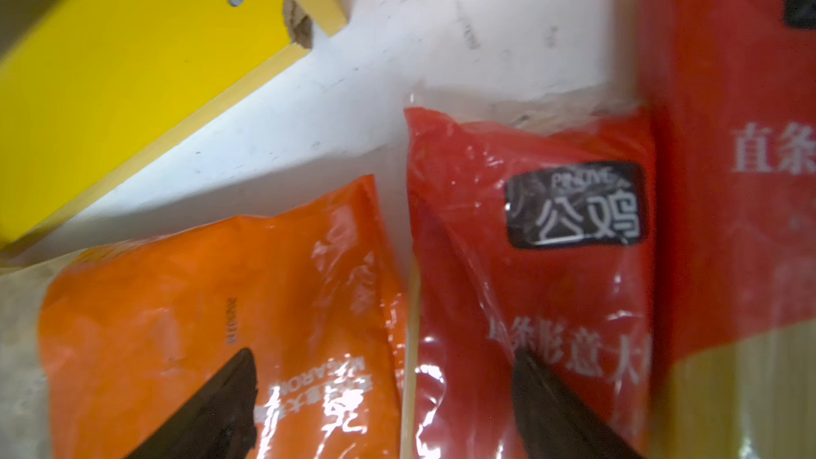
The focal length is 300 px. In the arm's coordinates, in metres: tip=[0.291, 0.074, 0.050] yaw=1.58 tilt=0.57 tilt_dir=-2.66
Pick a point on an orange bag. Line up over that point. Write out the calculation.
Orange bag: at (287, 286)
Going straight down, the gripper lands at: (400, 330)
Gap right in the picture ≈ -0.039 m
Gap up in the picture ≈ 0.017 m
Picture right, in the arm's axes = (cos(yaw), sin(yaw)) = (cos(1.58), sin(1.58)) = (-0.009, 1.000)
Picture up, in the arm's axes = (-sin(yaw), cos(yaw)) = (-1.000, -0.009)
Move = gap right × picture right + gap up × picture up = -0.039 × (-0.009, 1.000) + 0.017 × (-1.000, -0.009) = (-0.017, -0.039) m
New position = tip + move = (0.291, 0.074) + (-0.017, -0.039) = (0.274, 0.035) m
Distance to move = √((-0.017)² + (-0.039)²) = 0.043 m
Already lined up (within 0.02 m)? 0.043 ≥ 0.02, so no
